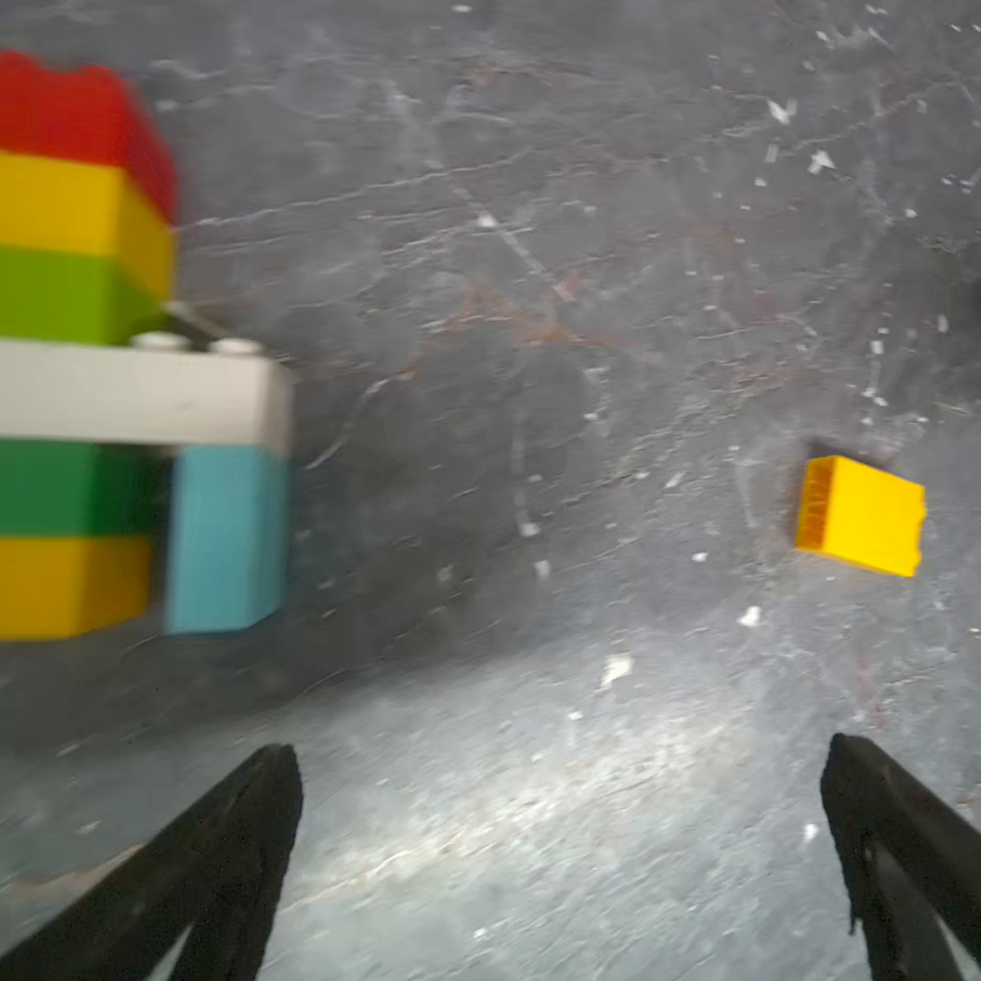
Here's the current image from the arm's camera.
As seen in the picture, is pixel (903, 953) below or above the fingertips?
Below
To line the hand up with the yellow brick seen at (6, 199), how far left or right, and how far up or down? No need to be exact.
Left by 12 centimetres and up by 8 centimetres
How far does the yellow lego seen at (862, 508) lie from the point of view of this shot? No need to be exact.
About 19 centimetres
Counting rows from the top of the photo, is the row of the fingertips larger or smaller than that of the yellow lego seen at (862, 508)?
Larger
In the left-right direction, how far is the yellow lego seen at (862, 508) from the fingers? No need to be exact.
Right by 10 centimetres
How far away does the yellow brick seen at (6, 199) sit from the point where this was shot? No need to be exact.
About 12 centimetres
